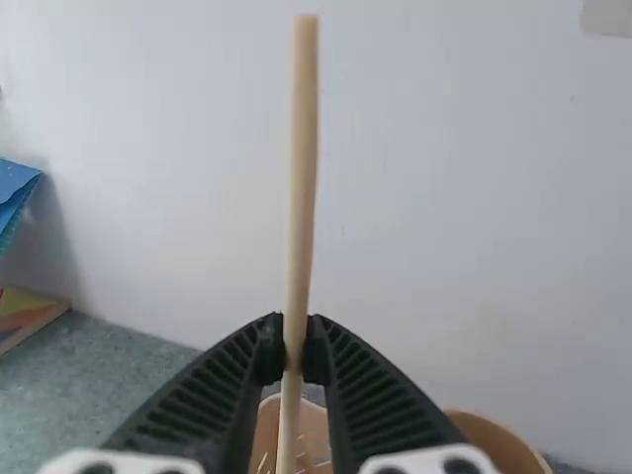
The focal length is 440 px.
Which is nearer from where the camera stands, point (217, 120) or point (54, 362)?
point (217, 120)

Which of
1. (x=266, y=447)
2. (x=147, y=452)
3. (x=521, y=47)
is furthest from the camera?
(x=521, y=47)

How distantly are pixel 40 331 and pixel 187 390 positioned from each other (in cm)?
54.1

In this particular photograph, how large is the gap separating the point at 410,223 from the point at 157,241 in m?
0.26

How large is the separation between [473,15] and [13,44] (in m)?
0.40

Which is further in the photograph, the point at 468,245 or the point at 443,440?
the point at 468,245

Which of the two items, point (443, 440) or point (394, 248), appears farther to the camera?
point (394, 248)

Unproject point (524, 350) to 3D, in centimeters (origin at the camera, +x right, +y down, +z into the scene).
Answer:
(17.1, 9.3, 36.3)

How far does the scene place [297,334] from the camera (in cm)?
11.8

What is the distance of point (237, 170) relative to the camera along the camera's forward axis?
385 mm

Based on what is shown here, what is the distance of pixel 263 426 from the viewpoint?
0.782ft

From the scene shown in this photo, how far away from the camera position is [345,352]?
107mm

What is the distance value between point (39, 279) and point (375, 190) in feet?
1.52

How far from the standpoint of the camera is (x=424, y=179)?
1.070 feet

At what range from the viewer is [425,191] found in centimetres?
33.1

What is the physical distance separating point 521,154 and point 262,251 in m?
0.23

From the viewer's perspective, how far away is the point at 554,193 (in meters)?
0.30

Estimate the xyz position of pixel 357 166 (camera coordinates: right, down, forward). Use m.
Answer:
(0.032, -0.054, 0.341)

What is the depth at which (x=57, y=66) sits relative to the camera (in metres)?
0.40

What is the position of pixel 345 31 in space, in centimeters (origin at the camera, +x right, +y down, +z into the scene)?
(2.0, -13.7, 29.8)

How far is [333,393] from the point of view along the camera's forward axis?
9.6cm

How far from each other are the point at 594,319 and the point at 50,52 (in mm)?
497

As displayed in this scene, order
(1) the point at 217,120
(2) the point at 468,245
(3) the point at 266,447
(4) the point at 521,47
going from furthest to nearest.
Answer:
(1) the point at 217,120 > (2) the point at 468,245 > (4) the point at 521,47 > (3) the point at 266,447
